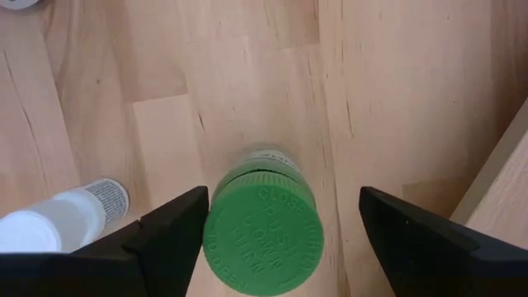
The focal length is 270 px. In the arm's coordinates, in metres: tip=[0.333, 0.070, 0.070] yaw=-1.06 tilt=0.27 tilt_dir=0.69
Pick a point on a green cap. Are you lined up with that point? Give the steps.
Green cap: at (262, 234)
Spot straight below the gripper: (288, 195)
Gap right in the picture ~ -0.009 m
Gap up in the picture ~ -0.009 m
Picture right, in the arm's axes = (cos(yaw), sin(yaw)) = (cos(-1.06), sin(-1.06)) = (0.489, -0.872)
Picture up, in the arm's axes = (-sin(yaw), cos(yaw)) = (0.872, 0.489)
Move = gap right * picture right + gap up * picture up = -0.009 * (0.489, -0.872) + (-0.009) * (0.872, 0.489) = (-0.012, 0.003) m
Target = tip + move = (0.333, 0.070) + (-0.012, 0.003) = (0.321, 0.073) m
Length of the move = sqrt((-0.012)**2 + 0.003**2) = 0.012 m
Lined up (within 0.02 m)? 0.012 < 0.02, so yes
